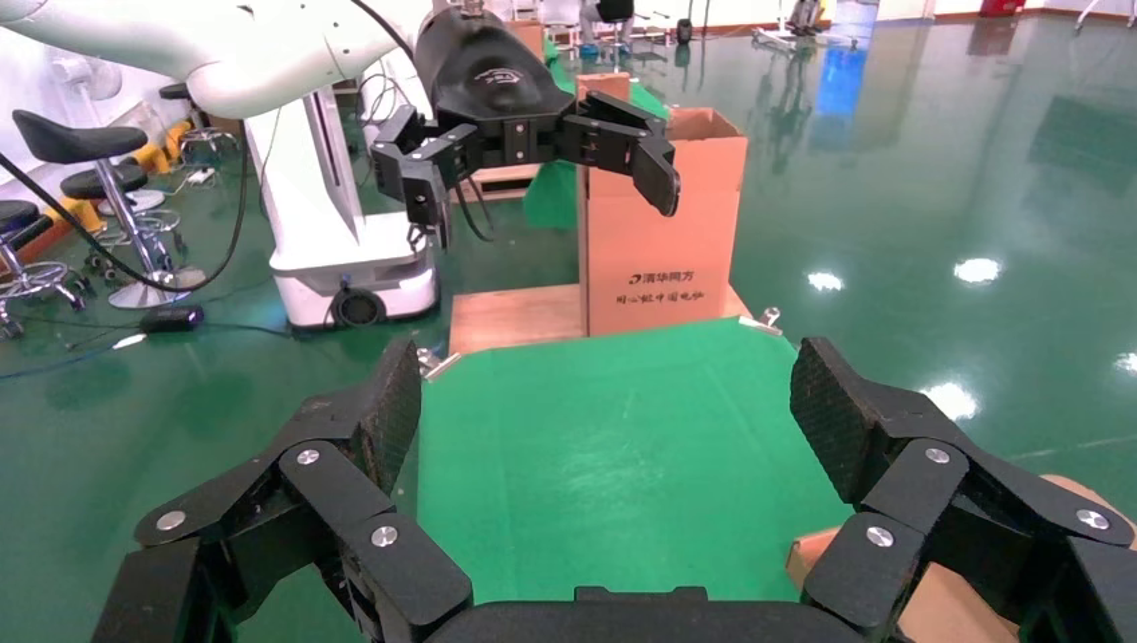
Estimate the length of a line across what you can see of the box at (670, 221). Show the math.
Real size ≈ 45.2 cm
Endpoints: (579, 221), (736, 221)
Apparent size = 736 - 579 = 157 px
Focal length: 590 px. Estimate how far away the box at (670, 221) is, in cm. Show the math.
Distance = focal length * real size / apparent size = 590 * 45.2 / 157 = 169.9 cm
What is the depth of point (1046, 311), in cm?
215.7
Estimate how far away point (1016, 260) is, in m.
2.456
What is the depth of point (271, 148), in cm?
203.4
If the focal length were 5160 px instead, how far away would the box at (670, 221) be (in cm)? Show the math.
Distance = focal length * real size / apparent size = 5160 * 45.2 / 157 = 1485.6 cm
